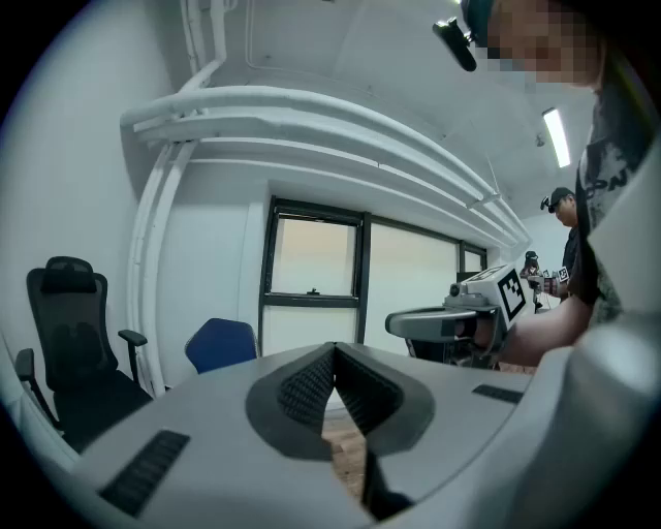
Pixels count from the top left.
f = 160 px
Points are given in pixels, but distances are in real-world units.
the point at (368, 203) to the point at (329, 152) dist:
54 centimeters
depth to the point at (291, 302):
131 centimeters
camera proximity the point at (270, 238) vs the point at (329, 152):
the point at (329, 152)
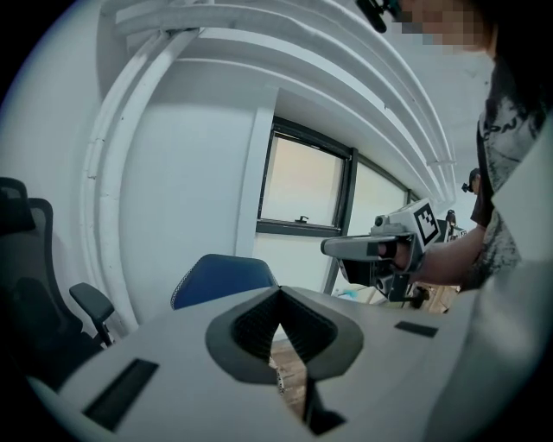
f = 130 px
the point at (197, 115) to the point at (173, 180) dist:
38 centimeters
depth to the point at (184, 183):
56 centimeters
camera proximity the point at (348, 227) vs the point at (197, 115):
the point at (197, 115)
